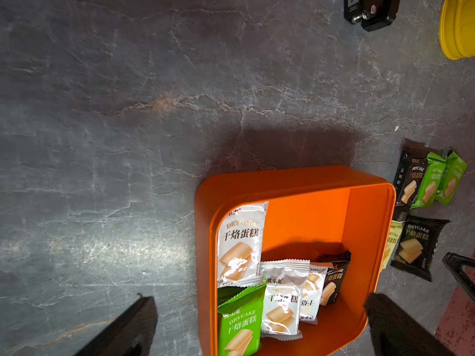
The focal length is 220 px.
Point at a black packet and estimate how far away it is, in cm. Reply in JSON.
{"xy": [421, 229], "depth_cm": 32.0}
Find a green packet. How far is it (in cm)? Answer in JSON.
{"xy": [456, 164], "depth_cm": 34.6}
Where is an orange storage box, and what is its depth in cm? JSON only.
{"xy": [331, 205], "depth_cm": 26.4}
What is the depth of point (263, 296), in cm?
21.2
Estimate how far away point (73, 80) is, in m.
0.135
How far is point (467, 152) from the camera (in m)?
0.383
